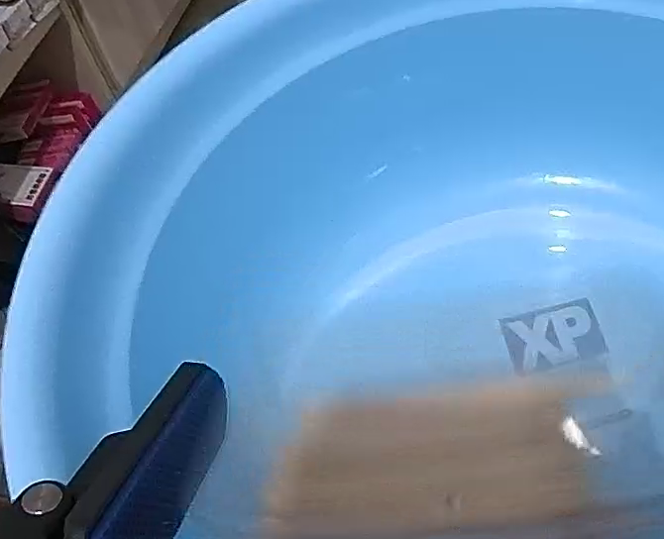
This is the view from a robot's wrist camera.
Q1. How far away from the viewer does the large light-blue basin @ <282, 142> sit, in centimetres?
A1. Maybe 19.8 cm.

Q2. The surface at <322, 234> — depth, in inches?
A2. I'd say 8.4 in.

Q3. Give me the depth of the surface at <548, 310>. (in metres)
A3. Roughly 0.195 m.

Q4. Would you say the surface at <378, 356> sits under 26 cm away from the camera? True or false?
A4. True

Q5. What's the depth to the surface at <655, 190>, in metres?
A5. I'd say 0.200 m.

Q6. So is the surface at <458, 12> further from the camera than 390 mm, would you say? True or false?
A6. False

